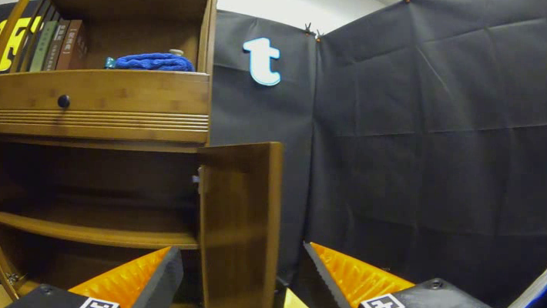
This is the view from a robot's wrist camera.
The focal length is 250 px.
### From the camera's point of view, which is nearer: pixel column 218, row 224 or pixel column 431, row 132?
Pixel column 218, row 224

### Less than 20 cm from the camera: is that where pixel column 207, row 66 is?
No

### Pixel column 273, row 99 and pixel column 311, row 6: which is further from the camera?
Pixel column 311, row 6

